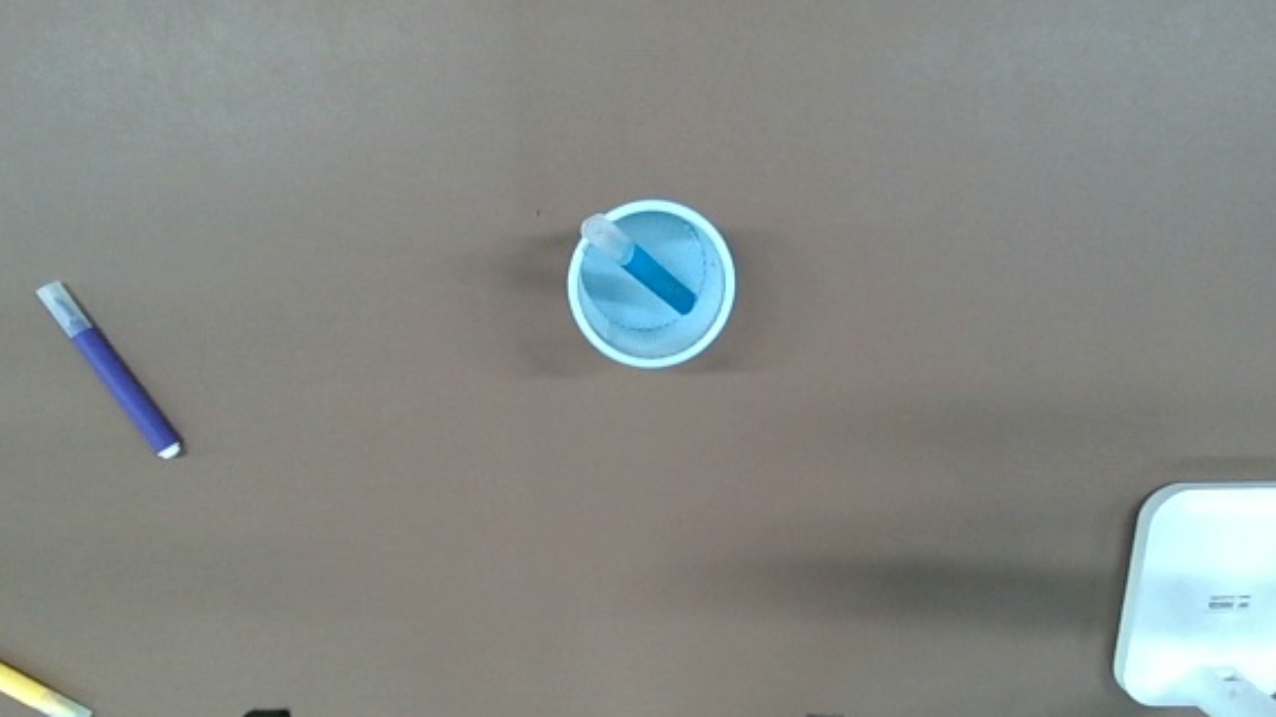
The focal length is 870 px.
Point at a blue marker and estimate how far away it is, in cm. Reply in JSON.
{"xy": [106, 362], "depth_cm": 56.5}
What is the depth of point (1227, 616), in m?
0.606
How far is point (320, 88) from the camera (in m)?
0.531
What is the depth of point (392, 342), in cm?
57.2
